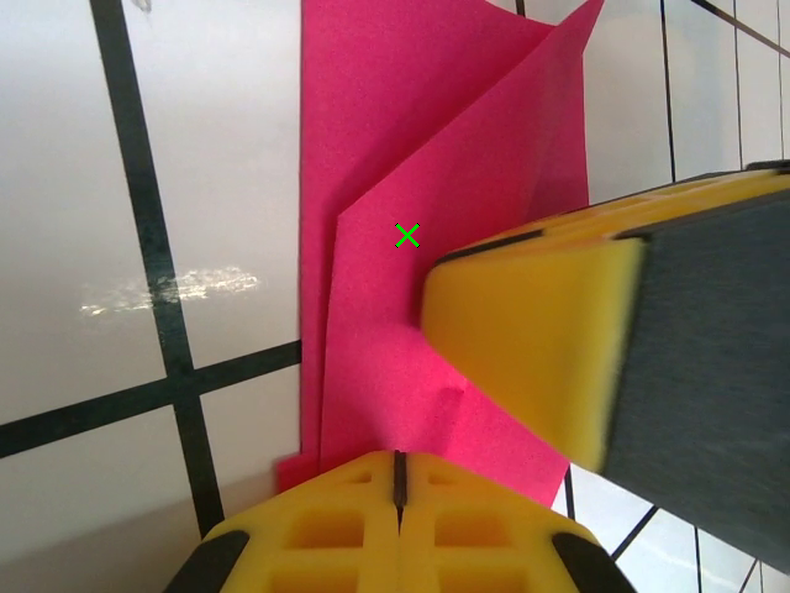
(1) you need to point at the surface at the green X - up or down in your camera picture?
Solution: Head up to aim at the surface at the green X.
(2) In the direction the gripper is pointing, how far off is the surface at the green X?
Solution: 25 millimetres or so.
